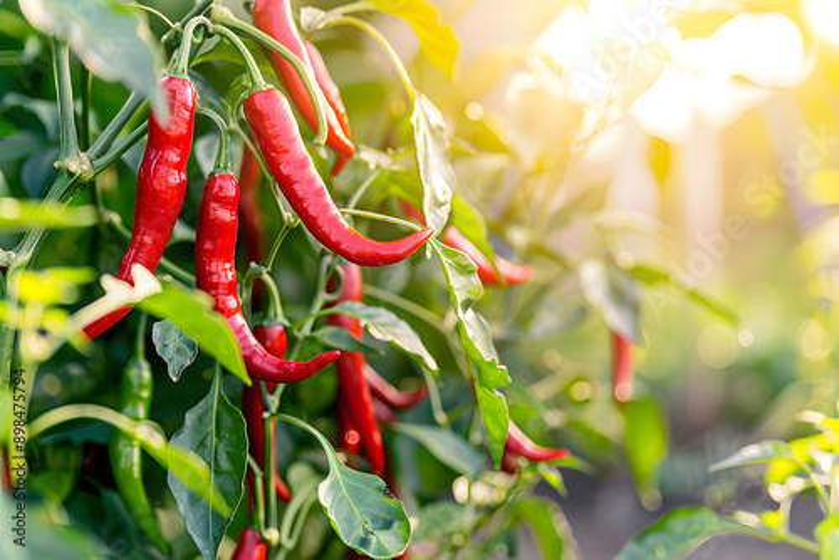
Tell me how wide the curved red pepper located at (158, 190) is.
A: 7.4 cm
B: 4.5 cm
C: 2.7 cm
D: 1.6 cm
D
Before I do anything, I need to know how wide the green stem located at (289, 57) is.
0.3 cm
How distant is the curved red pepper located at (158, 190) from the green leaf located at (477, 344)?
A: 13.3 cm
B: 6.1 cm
A
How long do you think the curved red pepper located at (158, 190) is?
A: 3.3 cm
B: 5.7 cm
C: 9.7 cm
C
